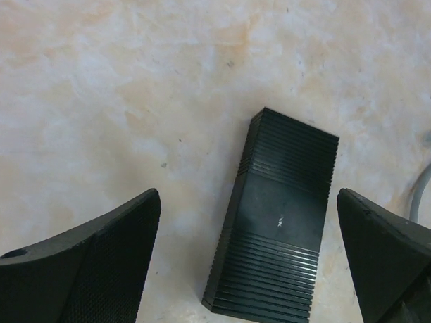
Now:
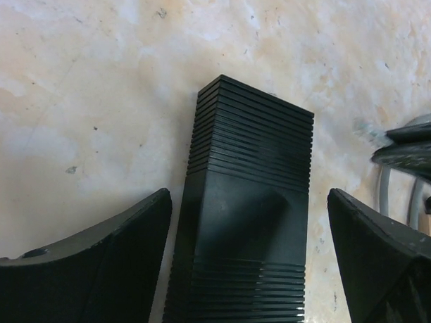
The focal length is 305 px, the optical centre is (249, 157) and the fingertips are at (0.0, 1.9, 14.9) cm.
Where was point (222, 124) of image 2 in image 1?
[262, 141]
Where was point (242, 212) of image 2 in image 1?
[270, 204]
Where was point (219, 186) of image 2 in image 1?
[255, 184]
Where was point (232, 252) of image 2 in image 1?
[260, 231]
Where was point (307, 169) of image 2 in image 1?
[328, 180]
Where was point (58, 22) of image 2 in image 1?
[165, 73]
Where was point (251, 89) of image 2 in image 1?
[287, 118]
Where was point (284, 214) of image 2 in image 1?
[303, 211]
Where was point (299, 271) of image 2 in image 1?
[314, 256]
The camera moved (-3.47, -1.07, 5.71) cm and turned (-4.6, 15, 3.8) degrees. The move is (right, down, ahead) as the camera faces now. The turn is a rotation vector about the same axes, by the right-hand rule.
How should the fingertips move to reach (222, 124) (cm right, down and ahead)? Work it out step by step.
Match in image 1: (262, 141)
Lens distortion: small
Corrected for the turn = (262, 141) rotated by (4.6, -15, -3.8) degrees = (179, 117)
Disparity in x = 179 - 222 = -43 px
Pixels from centre = 179 - 249 = -70 px
Depth = (focal length * move right - pixels from centre * move ahead) / disparity = (305 * (-3.47) - (-70) * 5.71) / (-43) = (-1058.35 - (-399.7)) / (-43) = -658.65 / (-43) = 15.3 cm
Right of the camera = (x - centre x) * depth / focal length = (222 - 249) * 15.3 / 305 = -1.4 cm
Down from the camera = (y - centre y) * depth / focal length = (124 - 157) * 15.3 / 305 = -1.7 cm
From the fingertips = (right, down, depth) - fingertips = (-1.4, -1.7, 15.3) - (0.0, 1.9, 14.9) = (-1.4, -3.6, 0.4) cm
Would the fingertips close on that exact spot? no
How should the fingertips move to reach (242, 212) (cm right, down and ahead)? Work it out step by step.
Match in image 1: (270, 204)
Lens distortion: small
Corrected for the turn = (270, 204) rotated by (4.6, -15, -3.8) degrees = (192, 181)
Disparity in x = 192 - 242 = -50 px
Pixels from centre = 192 - 249 = -57 px
Depth = (focal length * move right - pixels from centre * move ahead) / disparity = (305 * (-3.47) - (-57) * 5.71) / (-50) = (-1058.35 - (-325.47)) / (-50) = -732.88 / (-50) = 14.7 cm
Right of the camera = (x - centre x) * depth / focal length = (242 - 249) * 14.7 / 305 = -0.3 cm
Down from the camera = (y - centre y) * depth / focal length = (212 - 157) * 14.7 / 305 = 2.7 cm
From the fingertips = (right, down, depth) - fingertips = (-0.3, 2.7, 14.7) - (0.0, 1.9, 14.9) = (-0.3, 0.8, -0.2) cm
Would the fingertips close on that exact spot? yes
